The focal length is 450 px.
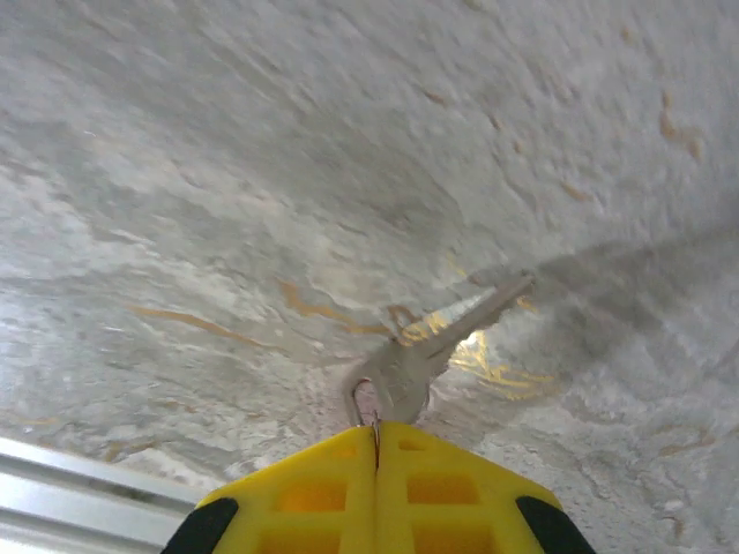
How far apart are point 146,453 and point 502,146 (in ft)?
0.440

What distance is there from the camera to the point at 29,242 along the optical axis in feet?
0.343

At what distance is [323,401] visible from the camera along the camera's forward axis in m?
0.125

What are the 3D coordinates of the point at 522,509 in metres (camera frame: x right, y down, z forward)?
(0.020, 0.031, 0.060)

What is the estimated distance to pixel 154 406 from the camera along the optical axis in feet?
0.422

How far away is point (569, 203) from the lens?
9.6 cm

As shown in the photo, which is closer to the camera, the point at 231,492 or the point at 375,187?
the point at 231,492

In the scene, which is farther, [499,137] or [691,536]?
[691,536]

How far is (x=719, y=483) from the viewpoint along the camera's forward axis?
0.446 feet

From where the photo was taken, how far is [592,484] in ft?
0.453

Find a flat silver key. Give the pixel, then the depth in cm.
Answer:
(430, 349), 11.5 cm

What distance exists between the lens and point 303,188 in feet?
0.316

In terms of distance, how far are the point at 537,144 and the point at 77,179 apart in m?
0.097

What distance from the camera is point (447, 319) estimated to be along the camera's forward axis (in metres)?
0.111

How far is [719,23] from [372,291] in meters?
0.083

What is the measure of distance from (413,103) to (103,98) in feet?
0.202

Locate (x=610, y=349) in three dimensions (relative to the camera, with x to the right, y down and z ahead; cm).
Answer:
(6.1, 1.8, 11.4)
